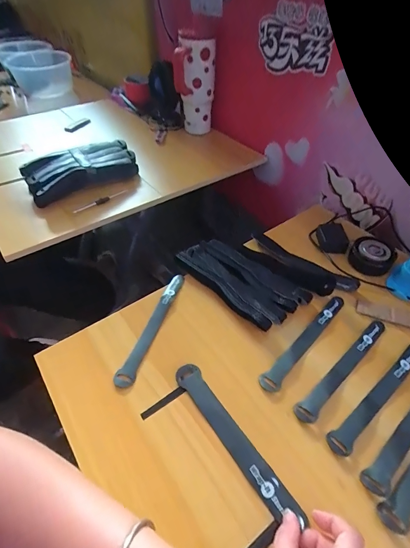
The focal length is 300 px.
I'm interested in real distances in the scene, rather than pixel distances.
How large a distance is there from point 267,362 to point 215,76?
3.236 feet

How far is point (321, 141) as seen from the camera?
28.43 inches

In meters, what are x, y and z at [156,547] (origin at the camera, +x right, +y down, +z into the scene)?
(-0.030, 0.171, 0.190)

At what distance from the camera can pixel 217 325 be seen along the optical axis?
445 mm

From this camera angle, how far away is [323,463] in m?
0.327

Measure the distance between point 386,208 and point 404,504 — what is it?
520 mm

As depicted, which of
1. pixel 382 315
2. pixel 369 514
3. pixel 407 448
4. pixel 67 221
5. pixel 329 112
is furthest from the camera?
pixel 329 112

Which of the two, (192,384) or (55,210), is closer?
(192,384)

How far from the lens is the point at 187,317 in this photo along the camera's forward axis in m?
0.453

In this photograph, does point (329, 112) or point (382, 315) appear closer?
point (382, 315)

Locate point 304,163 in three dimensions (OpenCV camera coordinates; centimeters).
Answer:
(25.4, -28.0, 77.4)

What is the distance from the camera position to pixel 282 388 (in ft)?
1.256

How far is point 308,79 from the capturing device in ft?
2.373

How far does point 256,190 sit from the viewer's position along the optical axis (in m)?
0.846

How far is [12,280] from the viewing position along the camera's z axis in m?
0.784

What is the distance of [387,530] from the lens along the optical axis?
288 millimetres

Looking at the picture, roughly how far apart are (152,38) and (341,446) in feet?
5.665

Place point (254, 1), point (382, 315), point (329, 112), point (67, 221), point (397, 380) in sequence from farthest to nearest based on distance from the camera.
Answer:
point (254, 1), point (329, 112), point (67, 221), point (382, 315), point (397, 380)

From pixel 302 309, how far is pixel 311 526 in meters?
0.264

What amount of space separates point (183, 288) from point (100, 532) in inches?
12.94

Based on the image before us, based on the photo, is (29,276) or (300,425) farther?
(29,276)

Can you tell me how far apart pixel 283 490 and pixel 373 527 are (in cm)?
8.7

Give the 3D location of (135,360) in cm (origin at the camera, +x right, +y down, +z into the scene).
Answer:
(-9.3, 11.6, 40.7)
